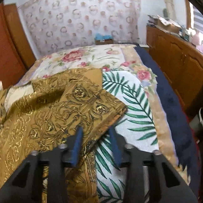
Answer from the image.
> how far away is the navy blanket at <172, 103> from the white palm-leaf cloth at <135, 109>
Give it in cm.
46.8 cm
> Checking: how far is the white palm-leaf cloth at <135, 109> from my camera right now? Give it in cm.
14.6 cm
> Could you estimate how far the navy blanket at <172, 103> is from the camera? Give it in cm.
44.6 cm
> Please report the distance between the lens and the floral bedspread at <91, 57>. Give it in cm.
90.1 cm
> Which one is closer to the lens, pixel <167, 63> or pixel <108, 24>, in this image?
pixel <167, 63>
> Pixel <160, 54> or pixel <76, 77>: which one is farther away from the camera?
pixel <160, 54>
